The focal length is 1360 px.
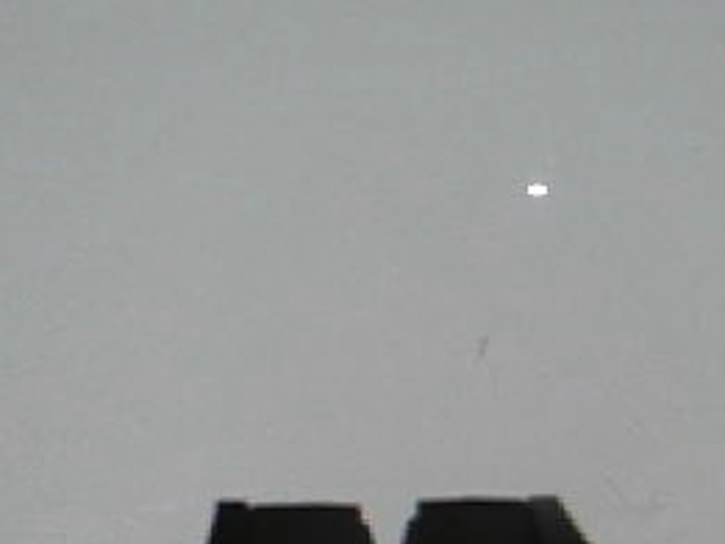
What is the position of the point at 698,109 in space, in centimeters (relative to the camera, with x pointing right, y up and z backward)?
(10.5, 5.1, -42.4)

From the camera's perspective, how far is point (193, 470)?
32.3 cm

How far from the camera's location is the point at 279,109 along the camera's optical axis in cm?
44.6

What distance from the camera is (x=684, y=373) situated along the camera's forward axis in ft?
1.095

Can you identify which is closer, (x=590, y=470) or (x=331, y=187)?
(x=590, y=470)

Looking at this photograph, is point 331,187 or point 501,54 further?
point 501,54

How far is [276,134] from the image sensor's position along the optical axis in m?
0.434

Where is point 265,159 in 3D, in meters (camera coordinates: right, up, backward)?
(-0.030, 0.035, -0.423)

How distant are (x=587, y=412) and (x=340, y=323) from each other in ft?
0.232

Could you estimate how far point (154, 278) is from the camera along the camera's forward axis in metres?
0.381

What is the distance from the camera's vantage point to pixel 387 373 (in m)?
0.343

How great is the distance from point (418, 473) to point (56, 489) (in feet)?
0.277

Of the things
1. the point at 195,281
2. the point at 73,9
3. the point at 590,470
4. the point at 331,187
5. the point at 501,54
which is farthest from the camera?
the point at 73,9

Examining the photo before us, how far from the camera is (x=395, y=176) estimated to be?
1.346 ft

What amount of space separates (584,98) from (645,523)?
174mm

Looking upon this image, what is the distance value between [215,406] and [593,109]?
16.5 centimetres

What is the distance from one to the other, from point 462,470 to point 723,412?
64 millimetres

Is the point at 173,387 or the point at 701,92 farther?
the point at 701,92

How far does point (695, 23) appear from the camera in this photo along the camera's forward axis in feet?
1.529

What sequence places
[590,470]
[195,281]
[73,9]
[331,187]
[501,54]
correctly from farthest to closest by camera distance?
[73,9] > [501,54] > [331,187] > [195,281] > [590,470]

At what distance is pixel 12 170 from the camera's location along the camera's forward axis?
0.432m

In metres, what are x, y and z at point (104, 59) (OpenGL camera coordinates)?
(-0.092, 0.075, -0.484)

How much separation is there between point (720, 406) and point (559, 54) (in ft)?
0.561
